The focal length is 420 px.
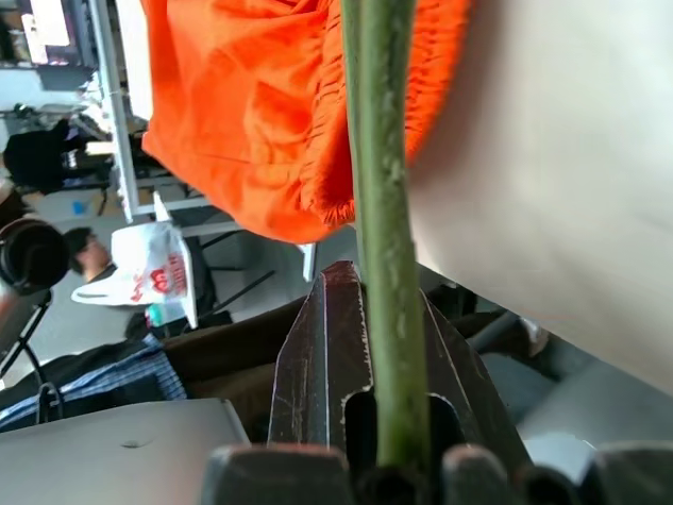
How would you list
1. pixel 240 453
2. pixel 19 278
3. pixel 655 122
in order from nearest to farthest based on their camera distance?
pixel 240 453 < pixel 655 122 < pixel 19 278

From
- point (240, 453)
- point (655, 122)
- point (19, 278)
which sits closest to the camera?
point (240, 453)

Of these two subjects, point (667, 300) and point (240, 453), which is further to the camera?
point (667, 300)

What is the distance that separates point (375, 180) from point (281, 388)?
0.113 feet

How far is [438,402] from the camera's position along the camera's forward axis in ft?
0.20

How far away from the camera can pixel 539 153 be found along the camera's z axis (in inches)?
5.11

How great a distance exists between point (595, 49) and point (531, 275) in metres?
0.07

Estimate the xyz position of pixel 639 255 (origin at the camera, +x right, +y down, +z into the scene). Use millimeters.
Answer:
(84, 1, 116)

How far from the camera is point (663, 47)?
0.326 ft

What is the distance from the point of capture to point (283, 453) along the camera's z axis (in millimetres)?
46

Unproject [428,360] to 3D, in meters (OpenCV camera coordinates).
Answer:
(0.014, 0.017, 0.065)

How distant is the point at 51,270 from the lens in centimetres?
40.2

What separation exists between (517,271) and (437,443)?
10.5cm

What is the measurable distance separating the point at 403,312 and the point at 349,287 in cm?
1.8

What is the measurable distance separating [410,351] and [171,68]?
291mm

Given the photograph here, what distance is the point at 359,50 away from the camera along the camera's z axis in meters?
0.07

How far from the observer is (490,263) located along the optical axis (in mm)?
158

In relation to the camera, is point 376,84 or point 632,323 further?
point 632,323

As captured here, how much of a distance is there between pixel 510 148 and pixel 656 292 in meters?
0.06

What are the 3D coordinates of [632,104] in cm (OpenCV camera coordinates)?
(7.6, -3.8, 10.7)

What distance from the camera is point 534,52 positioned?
12.4 centimetres

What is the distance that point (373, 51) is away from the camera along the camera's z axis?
6.3cm

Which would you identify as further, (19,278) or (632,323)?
(19,278)
